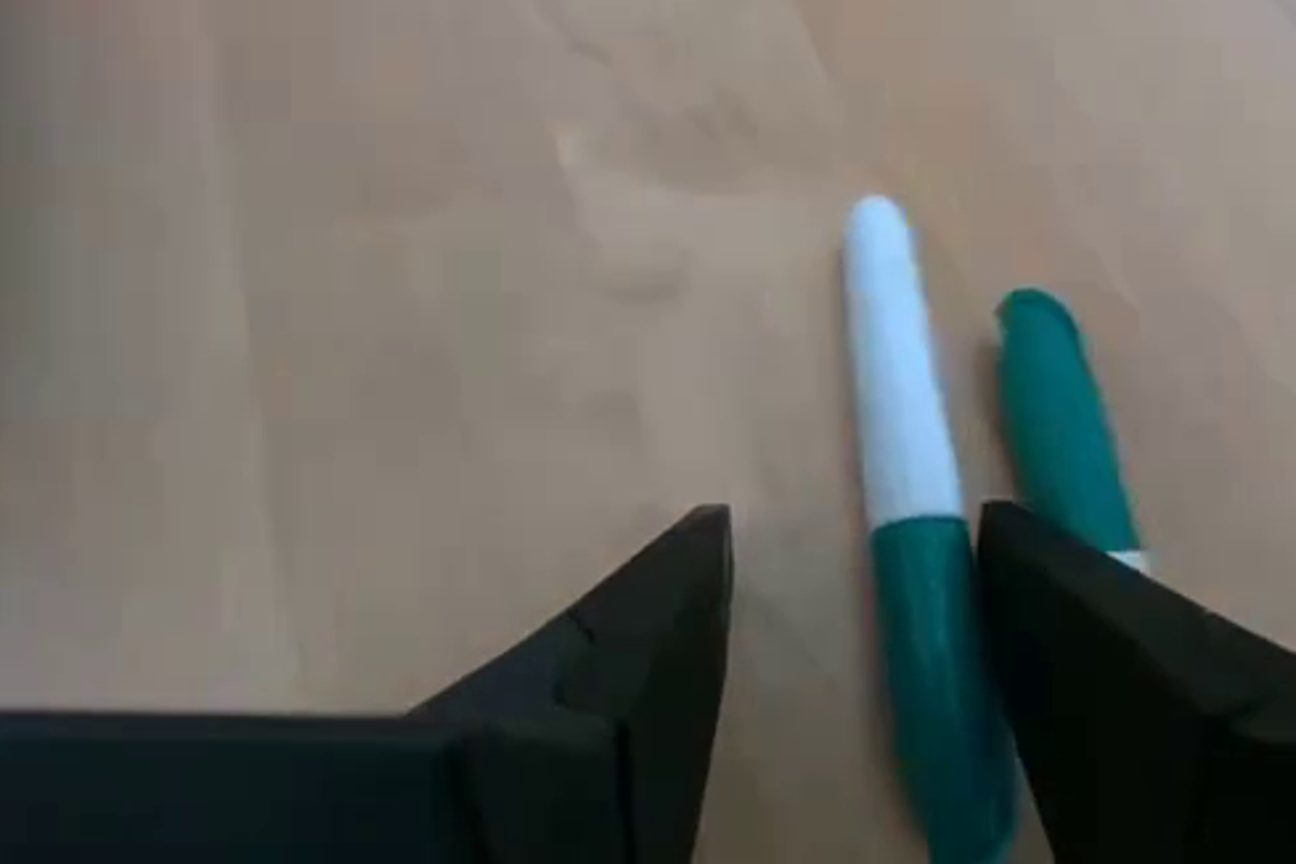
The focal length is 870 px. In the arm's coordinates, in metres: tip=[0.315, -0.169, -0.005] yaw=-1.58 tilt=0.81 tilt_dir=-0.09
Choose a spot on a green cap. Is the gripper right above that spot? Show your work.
Green cap: pixel (939, 666)
Spot straight below the gripper: (839, 550)
Gap right in the picture ~ 0.009 m
Gap up in the picture ~ -0.016 m
Picture right, in the arm's axes = (cos(yaw), sin(yaw)) = (cos(-1.58), sin(-1.58)) = (-0.009, -1.000)
Picture up, in the arm's axes = (-sin(yaw), cos(yaw)) = (1.000, -0.009)
Move = gap right * picture right + gap up * picture up = 0.009 * (-0.009, -1.000) + (-0.016) * (1.000, -0.009) = (-0.016, -0.009) m
New position = tip + move = (0.315, -0.169) + (-0.016, -0.009) = (0.299, -0.178) m
Distance to move = sqrt((-0.016)**2 + (-0.009)**2) = 0.018 m
Lined up (within 0.02 m)? 0.018 < 0.02, so yes
